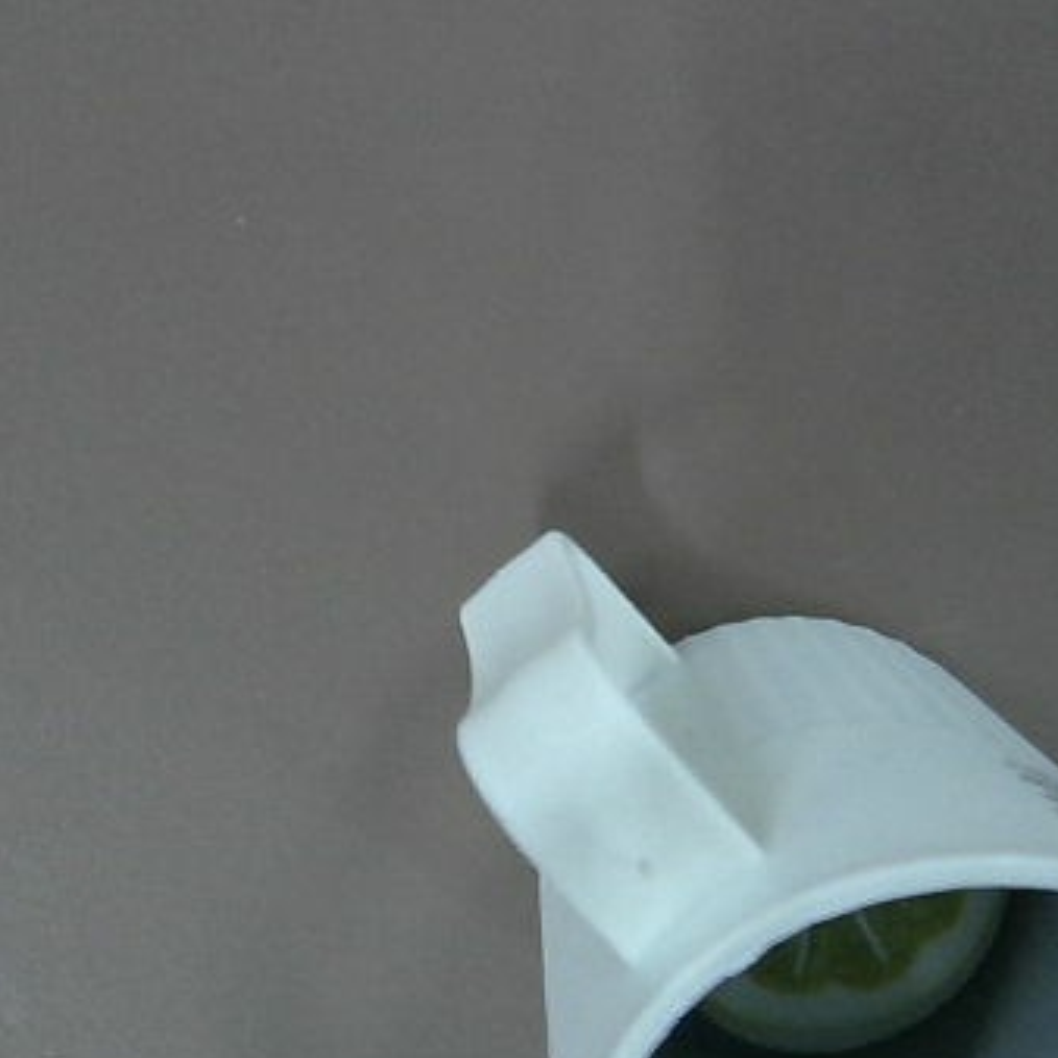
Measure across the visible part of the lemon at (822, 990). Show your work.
True size ≈ 4.4 cm
Opposite edges: (719, 1024), (993, 937)
Size in the image = √((993 - 719)² + (1024 - 937)²) = 287 px
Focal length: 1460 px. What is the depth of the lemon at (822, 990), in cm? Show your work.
Distance from the camera = focal length × true size / size in the image = 1460 × 4.4 / 287 = 22.4 cm
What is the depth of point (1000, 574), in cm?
22.7
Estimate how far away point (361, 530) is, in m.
0.22
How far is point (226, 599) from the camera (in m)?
0.23
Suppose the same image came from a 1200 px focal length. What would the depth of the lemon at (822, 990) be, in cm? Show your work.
Distance from the camera = focal length × true size / size in the image = 1200 × 4.4 / 287 = 18.4 cm
